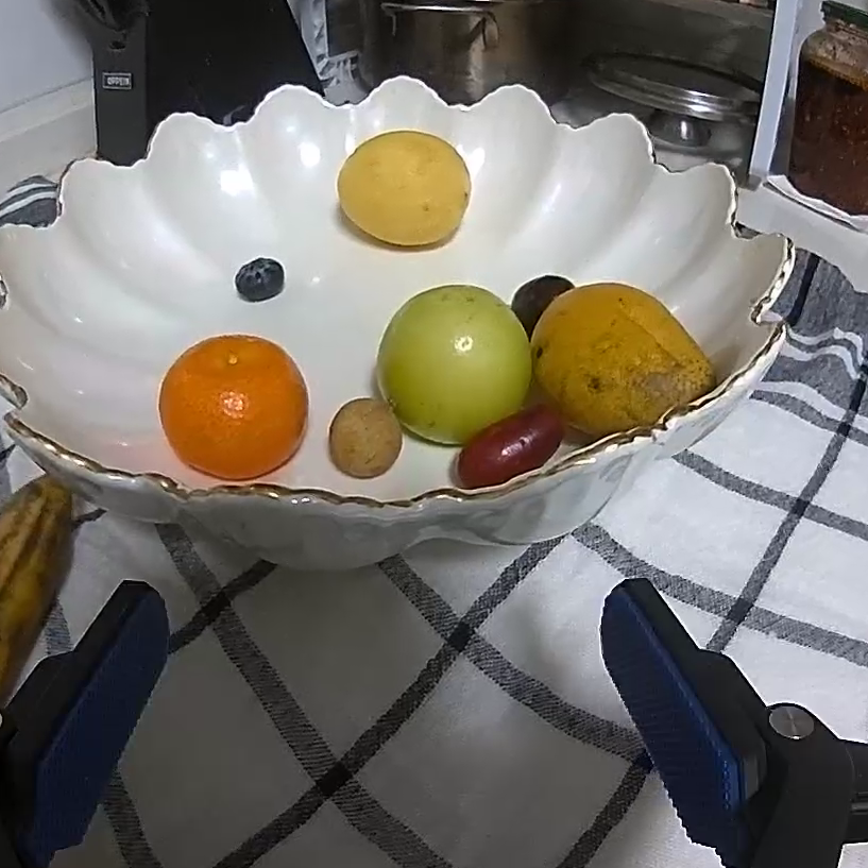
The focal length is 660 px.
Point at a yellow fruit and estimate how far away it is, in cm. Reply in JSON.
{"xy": [403, 188], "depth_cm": 27.1}
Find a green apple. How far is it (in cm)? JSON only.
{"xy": [457, 361], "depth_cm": 18.7}
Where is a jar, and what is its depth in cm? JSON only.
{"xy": [857, 106], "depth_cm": 31.1}
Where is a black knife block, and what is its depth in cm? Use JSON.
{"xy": [184, 6], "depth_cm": 36.3}
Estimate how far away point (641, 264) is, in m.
0.258
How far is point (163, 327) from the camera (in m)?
0.259
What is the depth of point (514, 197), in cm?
30.8
